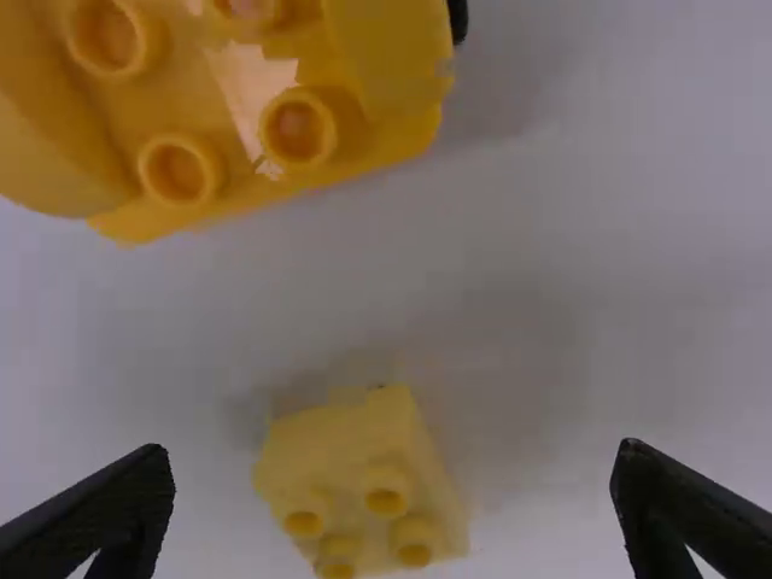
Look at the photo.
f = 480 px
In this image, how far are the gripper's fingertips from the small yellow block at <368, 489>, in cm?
0.7
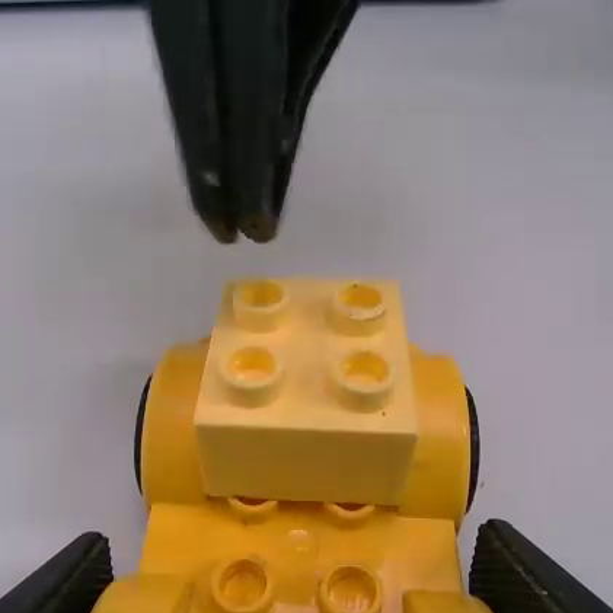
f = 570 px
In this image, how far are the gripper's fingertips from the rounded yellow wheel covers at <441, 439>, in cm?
3.3
